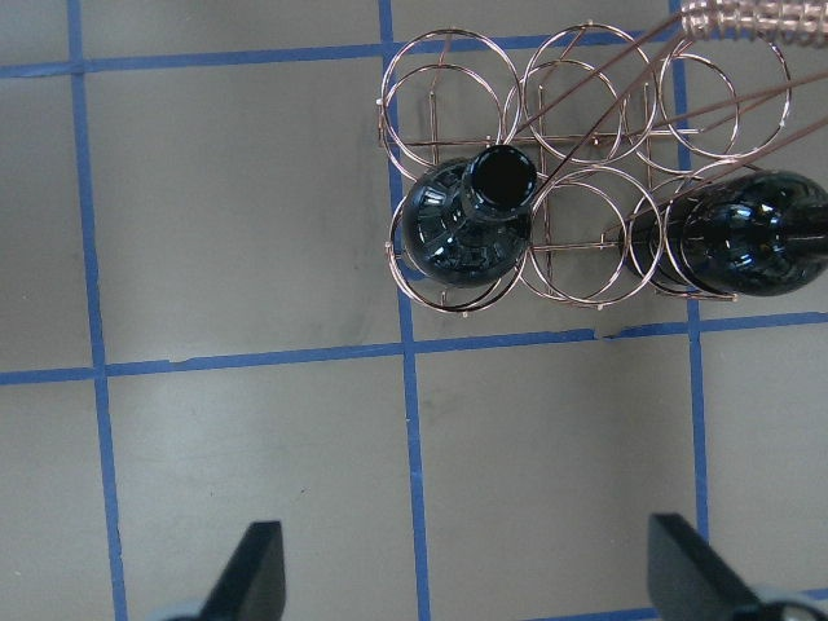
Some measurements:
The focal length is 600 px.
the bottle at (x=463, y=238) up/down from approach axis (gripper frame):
up by 8 cm
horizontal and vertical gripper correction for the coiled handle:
right by 9 cm; up by 14 cm
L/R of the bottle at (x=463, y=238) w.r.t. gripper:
right
